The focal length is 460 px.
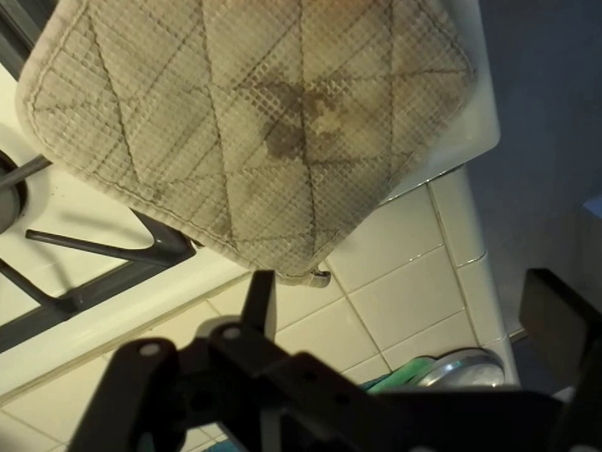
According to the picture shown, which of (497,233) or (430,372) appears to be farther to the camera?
(497,233)

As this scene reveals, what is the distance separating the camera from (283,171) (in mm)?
272

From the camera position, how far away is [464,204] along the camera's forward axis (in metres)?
0.43

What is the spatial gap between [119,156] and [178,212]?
0.04 metres

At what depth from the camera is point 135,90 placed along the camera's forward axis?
8.95 inches

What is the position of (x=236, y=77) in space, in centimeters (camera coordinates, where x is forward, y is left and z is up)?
(23.8, 3.3, 7.6)

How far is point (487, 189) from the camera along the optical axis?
5.360 ft

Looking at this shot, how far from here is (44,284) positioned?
41.1cm

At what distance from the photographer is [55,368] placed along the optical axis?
43.8 centimetres

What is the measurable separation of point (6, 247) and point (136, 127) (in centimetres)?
23.2

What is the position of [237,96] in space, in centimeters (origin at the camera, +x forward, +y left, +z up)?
(24.4, 3.3, 6.8)

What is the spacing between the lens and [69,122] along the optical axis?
228mm

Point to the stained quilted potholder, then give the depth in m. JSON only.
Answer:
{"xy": [211, 131], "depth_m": 0.251}

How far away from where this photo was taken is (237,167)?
0.26 metres

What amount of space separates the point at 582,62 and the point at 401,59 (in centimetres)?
151.8

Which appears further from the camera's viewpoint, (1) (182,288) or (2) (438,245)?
(2) (438,245)

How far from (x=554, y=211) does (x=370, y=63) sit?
1787 mm

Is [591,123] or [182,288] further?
[591,123]
